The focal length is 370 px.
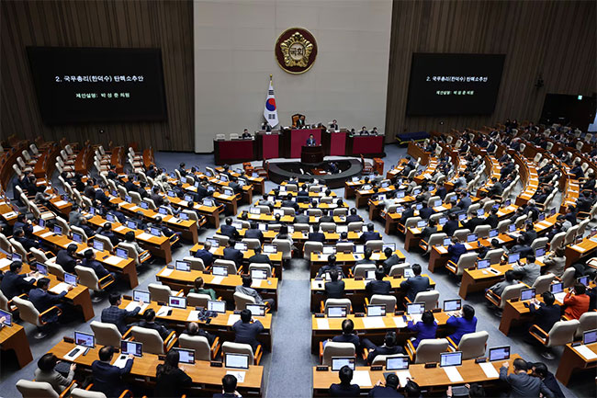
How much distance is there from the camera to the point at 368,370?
5410 millimetres

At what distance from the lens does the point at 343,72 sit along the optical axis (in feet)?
69.3

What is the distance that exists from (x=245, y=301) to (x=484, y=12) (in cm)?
2349

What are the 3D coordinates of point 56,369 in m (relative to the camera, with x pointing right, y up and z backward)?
(-3.52, -2.47, -5.41)

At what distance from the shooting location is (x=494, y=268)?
8.33 metres

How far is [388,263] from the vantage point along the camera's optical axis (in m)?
8.33

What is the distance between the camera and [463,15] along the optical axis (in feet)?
72.2

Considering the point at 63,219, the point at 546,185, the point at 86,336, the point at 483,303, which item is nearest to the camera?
the point at 86,336

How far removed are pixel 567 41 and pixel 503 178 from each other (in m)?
15.8

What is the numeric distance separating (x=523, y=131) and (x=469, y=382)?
22.1 meters

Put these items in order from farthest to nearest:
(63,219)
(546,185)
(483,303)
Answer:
(546,185) > (63,219) > (483,303)

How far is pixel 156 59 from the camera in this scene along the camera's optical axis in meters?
19.1

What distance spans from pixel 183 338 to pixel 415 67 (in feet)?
68.8

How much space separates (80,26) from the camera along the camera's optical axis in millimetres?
17812

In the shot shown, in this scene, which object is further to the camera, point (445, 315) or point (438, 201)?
point (438, 201)

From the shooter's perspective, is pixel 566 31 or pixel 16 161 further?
pixel 566 31

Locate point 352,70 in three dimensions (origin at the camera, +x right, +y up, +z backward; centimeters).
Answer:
(305, 730, -2114)

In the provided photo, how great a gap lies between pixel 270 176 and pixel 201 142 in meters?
5.62

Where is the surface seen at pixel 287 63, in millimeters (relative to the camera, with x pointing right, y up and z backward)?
(-626, 7361, -20297)

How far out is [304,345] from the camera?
7.06 m

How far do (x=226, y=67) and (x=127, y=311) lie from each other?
15.9 m

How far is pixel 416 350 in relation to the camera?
5.83 metres
